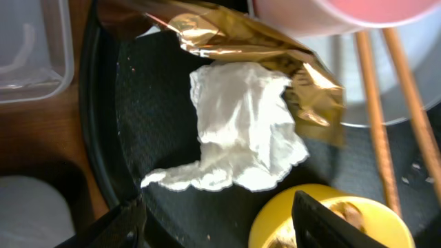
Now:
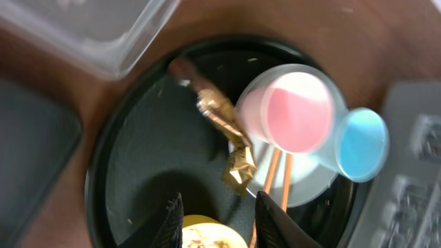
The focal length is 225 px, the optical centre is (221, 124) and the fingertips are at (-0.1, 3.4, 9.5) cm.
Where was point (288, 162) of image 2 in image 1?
[391, 43]
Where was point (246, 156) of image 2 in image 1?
[312, 78]
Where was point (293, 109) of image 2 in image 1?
out of view
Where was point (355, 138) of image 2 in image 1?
out of view
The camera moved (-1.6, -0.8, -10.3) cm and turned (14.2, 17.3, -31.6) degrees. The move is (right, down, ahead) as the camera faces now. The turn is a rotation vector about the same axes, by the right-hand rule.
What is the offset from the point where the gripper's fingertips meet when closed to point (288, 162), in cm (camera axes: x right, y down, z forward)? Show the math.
Same point in image 1: (391, 43)
Lens distortion: small, but the parallax is too slight for a reliable depth
Estimated depth ≈ 29.7 cm
Right of the camera = (x - centre x) × depth / focal length = (288 - 221) × 29.7 / 225 = 8.8 cm
Down from the camera = (y - centre y) × depth / focal length = (162 - 124) × 29.7 / 225 = 5.0 cm
Offset = (right, down, depth) - fingertips = (8.8, 5.0, 29.7) - (-0.1, 3.4, 9.5) = (8.9, 1.6, 20.2) cm
Between the fingers? no
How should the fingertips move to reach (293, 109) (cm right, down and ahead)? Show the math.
Same point in image 1: out of view, so can't triangulate
Estimated depth ≈ 24.3 cm
Right of the camera = (x - centre x) × depth / focal length = (293 - 221) × 24.3 / 225 = 7.8 cm
Down from the camera = (y - centre y) × depth / focal length = (109 - 124) × 24.3 / 225 = -1.6 cm
Offset = (right, down, depth) - fingertips = (7.8, -1.6, 24.3) - (-0.1, 3.4, 9.5) = (7.9, -5.0, 14.8) cm
Between the fingers? no
